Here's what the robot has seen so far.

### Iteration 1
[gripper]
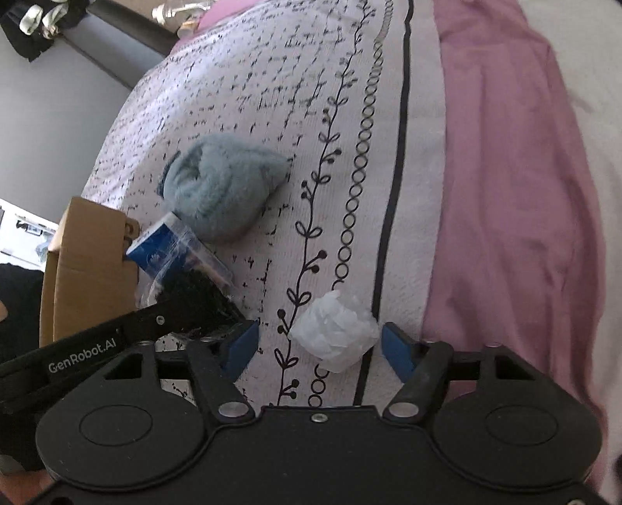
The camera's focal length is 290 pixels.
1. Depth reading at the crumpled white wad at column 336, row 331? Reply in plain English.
The depth is 13.6 cm.
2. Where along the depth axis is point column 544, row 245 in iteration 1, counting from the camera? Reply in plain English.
11.1 cm or so.
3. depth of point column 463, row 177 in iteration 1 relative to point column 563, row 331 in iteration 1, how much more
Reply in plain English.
Looks like 6.3 cm.

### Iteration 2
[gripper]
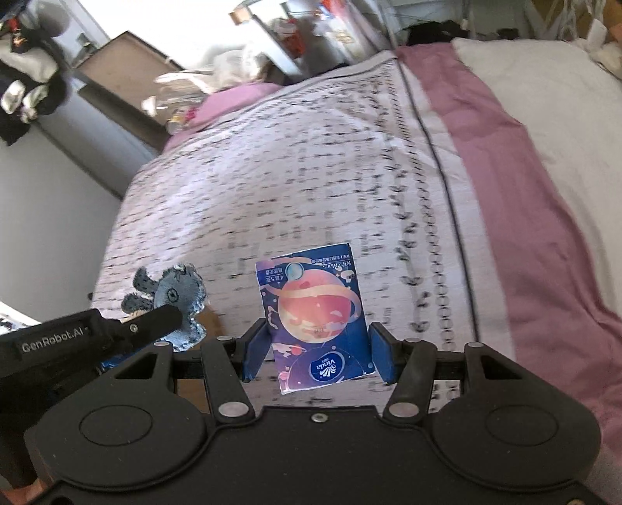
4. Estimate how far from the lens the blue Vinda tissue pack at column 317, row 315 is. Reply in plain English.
The blue Vinda tissue pack at column 317, row 315 sits about 13.0 cm away.
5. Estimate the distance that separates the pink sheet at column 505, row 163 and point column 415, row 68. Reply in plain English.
Around 28.4 cm.
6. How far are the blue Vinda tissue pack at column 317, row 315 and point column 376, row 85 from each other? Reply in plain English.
I get 47.5 cm.
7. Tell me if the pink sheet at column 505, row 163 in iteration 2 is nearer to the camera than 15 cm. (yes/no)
no

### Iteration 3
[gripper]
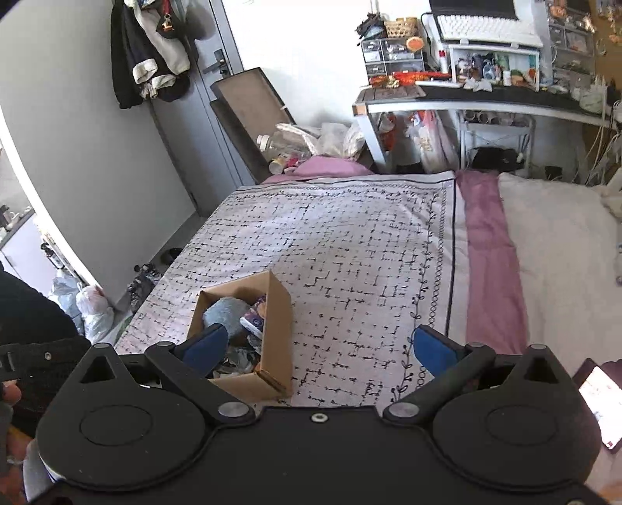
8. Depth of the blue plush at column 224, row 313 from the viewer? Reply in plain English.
I'd estimate 46.7 cm.
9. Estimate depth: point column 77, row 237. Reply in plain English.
I'd say 116.5 cm.
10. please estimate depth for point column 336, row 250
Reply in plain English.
Its depth is about 63.9 cm.
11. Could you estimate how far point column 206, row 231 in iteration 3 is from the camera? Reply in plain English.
87.2 cm, roughly.
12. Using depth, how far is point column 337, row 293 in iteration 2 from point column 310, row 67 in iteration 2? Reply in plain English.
It's about 91.8 cm.
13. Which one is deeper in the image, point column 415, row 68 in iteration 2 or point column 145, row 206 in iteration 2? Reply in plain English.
Point column 145, row 206 in iteration 2, it's more distant.
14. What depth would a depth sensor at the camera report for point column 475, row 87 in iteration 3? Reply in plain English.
It's 69.8 cm away.
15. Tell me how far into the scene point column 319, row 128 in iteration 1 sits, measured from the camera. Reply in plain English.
Somewhere near 22.2 cm.
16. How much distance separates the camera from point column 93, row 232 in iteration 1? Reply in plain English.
Somewhere near 24.0 cm.
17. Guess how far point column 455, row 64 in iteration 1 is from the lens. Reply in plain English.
It's roughly 18.3 cm from the lens.
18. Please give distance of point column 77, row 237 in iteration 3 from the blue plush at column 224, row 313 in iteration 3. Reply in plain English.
Best guess: 136.1 cm.
